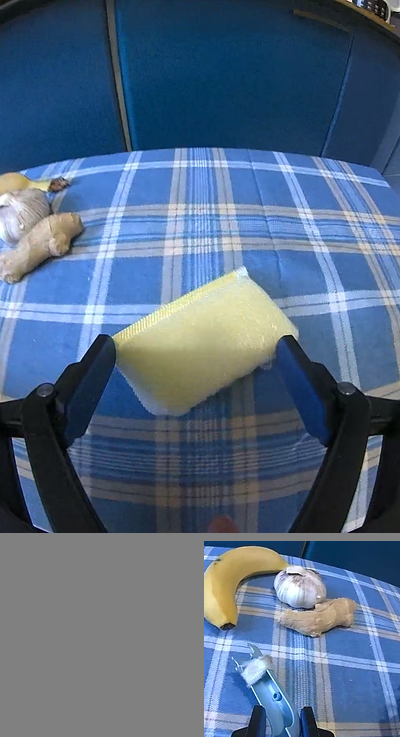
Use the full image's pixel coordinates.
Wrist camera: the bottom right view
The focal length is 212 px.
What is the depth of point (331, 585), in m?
0.264
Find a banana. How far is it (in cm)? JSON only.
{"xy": [227, 584], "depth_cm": 18.8}
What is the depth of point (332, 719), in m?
0.154
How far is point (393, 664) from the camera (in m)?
0.205
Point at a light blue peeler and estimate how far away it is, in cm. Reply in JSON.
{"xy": [277, 714], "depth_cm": 12.6}
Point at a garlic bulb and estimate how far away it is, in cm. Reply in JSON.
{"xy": [300, 587], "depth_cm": 20.2}
